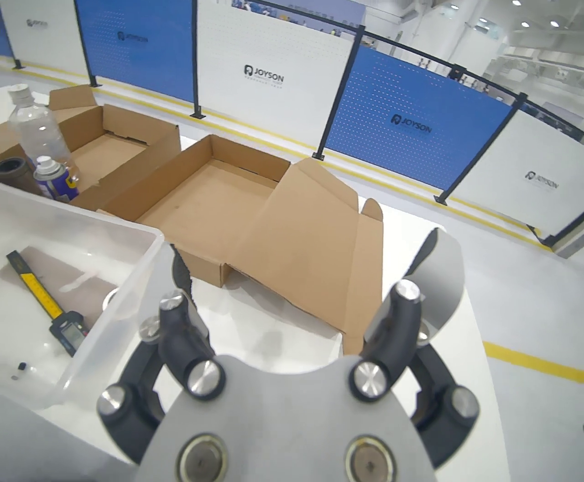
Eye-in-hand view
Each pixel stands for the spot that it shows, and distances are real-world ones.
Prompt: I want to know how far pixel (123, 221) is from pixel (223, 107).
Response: 2.56 m

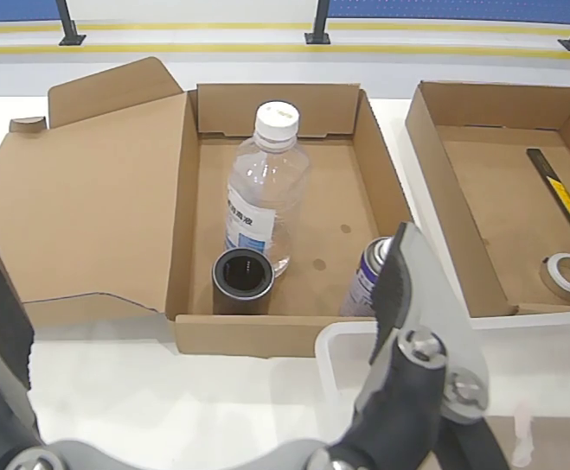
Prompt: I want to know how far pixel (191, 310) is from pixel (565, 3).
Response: 2.85 m

